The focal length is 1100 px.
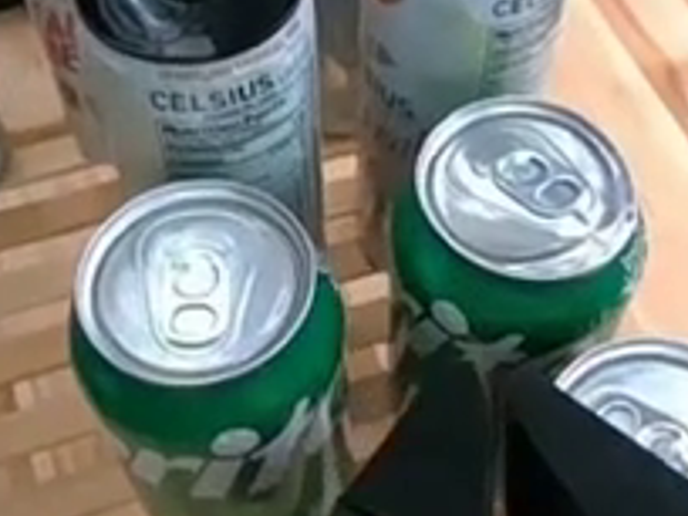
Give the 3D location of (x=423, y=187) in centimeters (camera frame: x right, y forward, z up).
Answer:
(2.0, 26.3, 1.7)

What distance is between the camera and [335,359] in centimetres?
26.2

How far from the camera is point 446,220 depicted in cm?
25.8

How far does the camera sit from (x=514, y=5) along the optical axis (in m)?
0.271

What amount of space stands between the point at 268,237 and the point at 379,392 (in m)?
0.125

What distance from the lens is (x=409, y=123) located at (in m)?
0.306

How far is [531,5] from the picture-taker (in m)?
0.274

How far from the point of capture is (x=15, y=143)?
43.0 centimetres

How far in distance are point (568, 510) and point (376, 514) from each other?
0.54 inches

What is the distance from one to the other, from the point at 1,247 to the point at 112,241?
159mm

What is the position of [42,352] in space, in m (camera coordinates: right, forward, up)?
(-0.101, 0.378, -0.032)

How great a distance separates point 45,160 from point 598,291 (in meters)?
0.247

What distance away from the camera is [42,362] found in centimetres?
37.7

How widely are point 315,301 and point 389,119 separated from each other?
0.078m

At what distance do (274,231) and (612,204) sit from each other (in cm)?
8.1

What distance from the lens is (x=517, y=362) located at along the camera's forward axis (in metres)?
0.265

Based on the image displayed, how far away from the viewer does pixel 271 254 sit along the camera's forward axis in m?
0.256

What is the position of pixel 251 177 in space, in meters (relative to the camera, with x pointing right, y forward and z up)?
(-0.023, 0.279, 0.021)
